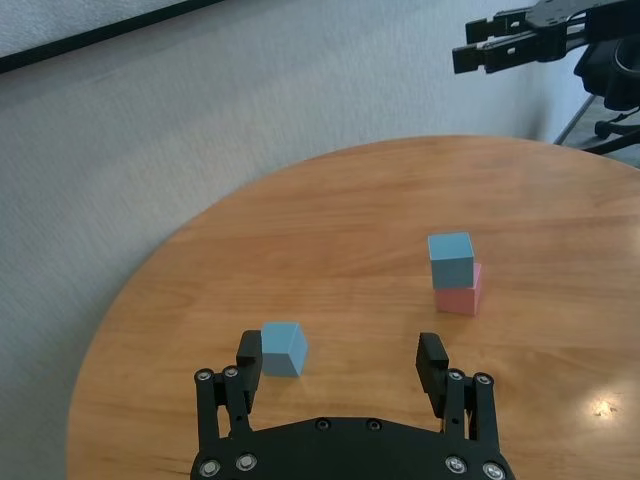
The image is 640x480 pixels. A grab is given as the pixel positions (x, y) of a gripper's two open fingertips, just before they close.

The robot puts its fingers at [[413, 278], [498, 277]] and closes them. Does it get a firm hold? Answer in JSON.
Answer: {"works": true}

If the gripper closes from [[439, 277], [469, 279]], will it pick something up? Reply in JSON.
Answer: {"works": false, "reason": "too_narrow"}

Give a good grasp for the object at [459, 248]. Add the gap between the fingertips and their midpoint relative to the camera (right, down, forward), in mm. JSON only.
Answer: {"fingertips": [[416, 276], [493, 275]], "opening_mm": 57, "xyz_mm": [109, 25, 308]}

